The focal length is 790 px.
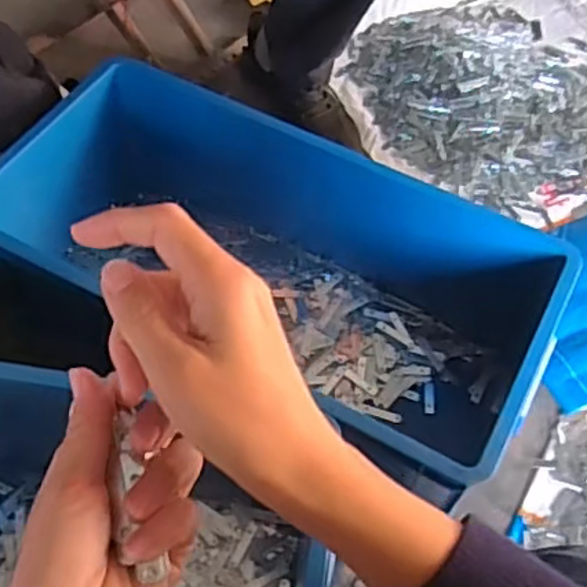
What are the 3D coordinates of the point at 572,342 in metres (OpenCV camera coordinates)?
(0.346, 0.061, 0.983)

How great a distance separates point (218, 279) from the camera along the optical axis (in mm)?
283

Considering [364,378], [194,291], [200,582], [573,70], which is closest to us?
[194,291]

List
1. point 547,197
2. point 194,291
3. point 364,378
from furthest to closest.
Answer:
1. point 547,197
2. point 364,378
3. point 194,291

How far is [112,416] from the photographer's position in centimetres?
32.7

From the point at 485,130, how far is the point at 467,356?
15.68 inches

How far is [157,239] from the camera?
0.971ft

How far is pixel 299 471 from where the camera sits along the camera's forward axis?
0.28 meters

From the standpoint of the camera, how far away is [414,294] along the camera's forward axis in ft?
3.22

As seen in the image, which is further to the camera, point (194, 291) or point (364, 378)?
point (364, 378)

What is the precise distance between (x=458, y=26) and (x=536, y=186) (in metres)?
0.36

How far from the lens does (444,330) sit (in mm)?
978

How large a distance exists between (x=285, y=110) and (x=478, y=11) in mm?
468

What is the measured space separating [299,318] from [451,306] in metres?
0.19

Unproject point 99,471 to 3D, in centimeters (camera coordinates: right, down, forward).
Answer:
(-7.7, 7.1, 31.1)

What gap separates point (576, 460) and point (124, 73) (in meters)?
0.70

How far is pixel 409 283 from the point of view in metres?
0.98

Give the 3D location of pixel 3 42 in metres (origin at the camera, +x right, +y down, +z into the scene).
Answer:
(-0.334, -0.289, 0.898)

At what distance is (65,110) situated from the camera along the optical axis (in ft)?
2.95

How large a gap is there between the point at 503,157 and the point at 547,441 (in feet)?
1.46

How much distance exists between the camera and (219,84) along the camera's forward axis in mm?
1224

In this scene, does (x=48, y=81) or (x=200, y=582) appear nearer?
(x=200, y=582)

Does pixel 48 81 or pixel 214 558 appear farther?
pixel 48 81
